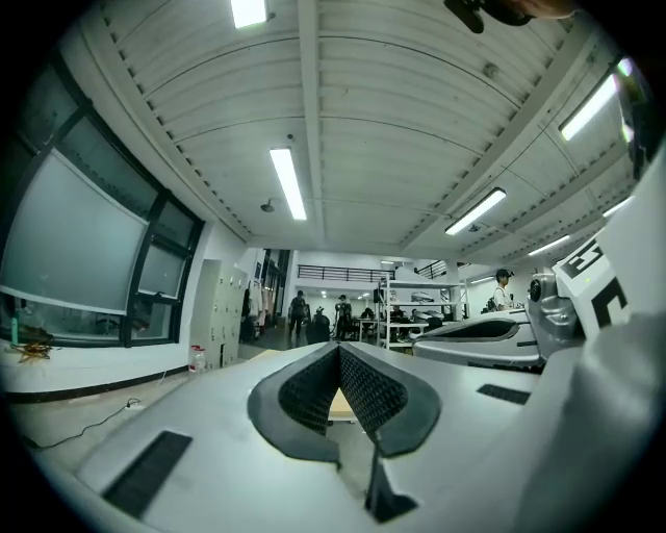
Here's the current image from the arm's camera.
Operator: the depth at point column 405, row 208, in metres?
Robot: 2.301 metres
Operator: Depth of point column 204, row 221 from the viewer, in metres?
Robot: 2.334 metres
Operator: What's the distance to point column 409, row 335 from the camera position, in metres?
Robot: 2.738 metres
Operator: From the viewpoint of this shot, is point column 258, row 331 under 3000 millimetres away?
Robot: No
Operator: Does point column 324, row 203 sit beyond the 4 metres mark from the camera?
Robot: No
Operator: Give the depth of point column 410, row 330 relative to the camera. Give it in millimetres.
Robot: 2850 millimetres
